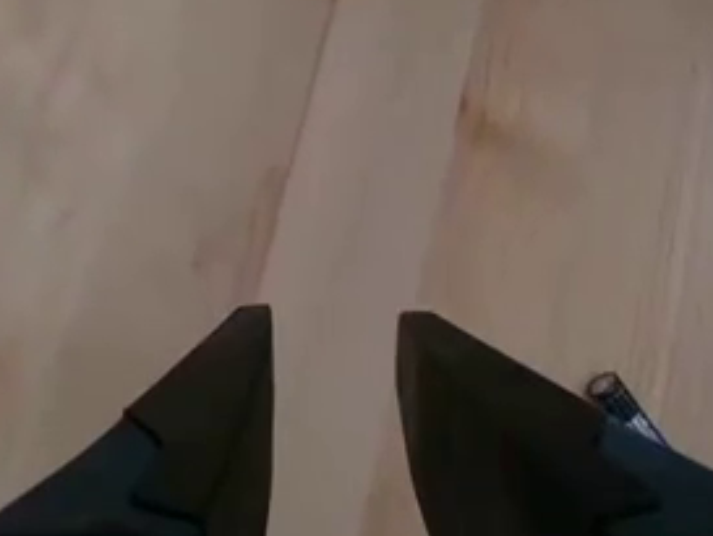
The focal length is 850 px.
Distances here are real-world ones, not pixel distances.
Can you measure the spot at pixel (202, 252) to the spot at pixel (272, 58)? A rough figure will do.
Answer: My estimate is 0.06 meters.
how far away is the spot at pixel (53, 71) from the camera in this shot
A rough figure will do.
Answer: It's about 0.21 meters away.
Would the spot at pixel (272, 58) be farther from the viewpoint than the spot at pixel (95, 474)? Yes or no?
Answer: yes
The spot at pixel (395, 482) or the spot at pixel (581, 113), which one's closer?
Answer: The spot at pixel (395, 482).
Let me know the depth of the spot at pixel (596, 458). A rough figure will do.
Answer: Close to 0.07 meters.
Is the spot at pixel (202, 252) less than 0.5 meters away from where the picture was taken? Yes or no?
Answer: yes
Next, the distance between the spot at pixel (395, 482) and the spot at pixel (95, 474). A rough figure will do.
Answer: 0.19 meters or so.
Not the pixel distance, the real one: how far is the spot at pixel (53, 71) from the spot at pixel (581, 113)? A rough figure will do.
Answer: I'd say 0.17 meters.
